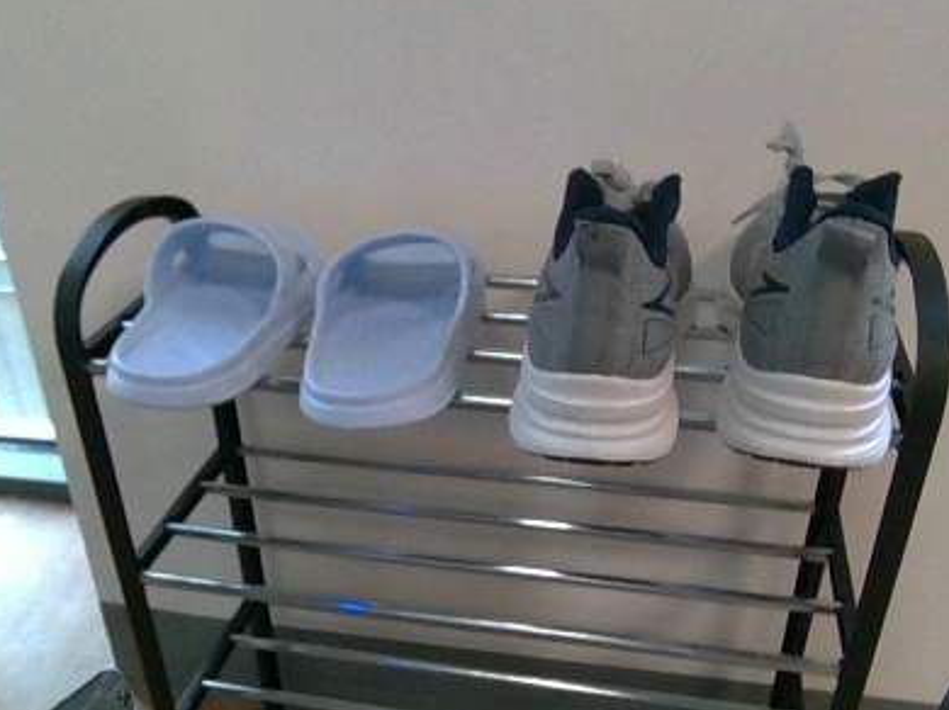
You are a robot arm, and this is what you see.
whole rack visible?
Yes
